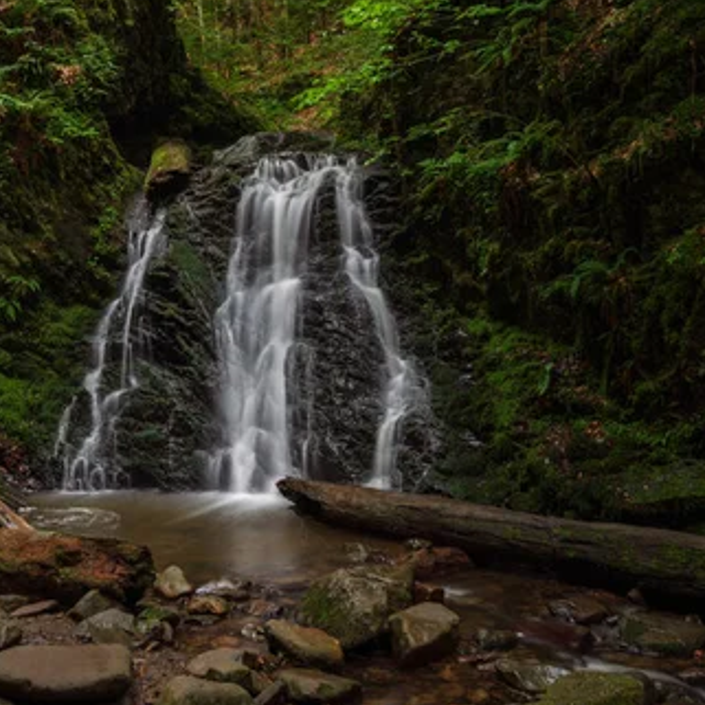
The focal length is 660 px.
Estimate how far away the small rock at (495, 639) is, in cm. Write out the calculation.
Endpoints: (473, 638), (516, 643)
Physical span ≈ 29.2 cm
Span in the image = √((516 − 473)² + (643 − 638)²) = 43 px
Distance from the camera = focal length × physical span / span in the image = 660 × 29.2 / 43 = 448.2 cm
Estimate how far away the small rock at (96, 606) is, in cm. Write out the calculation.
Endpoints: (68, 613), (110, 597)
Physical span ≈ 29.2 cm
Span in the image = √((110 − 68)² + (613 − 597)²) = 45 px
Distance from the camera = focal length × physical span / span in the image = 660 × 29.2 / 45 = 428.3 cm
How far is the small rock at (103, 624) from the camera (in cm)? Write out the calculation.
Endpoints: (77, 625), (135, 629)
Physical span ≈ 35.8 cm
Span in the image = √((135 − 77)² + (629 − 625)²) = 58 px
Distance from the camera = focal length × physical span / span in the image = 660 × 35.8 / 58 = 407.4 cm
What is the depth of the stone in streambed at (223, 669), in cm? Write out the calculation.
Endpoints: (186, 666), (252, 683)
Physical span ≈ 37.7 cm
Span in the image = √((252 − 186)² + (683 − 666)²) = 68 px
Distance from the camera = focal length × physical span / span in the image = 660 × 37.7 / 68 = 365.9 cm
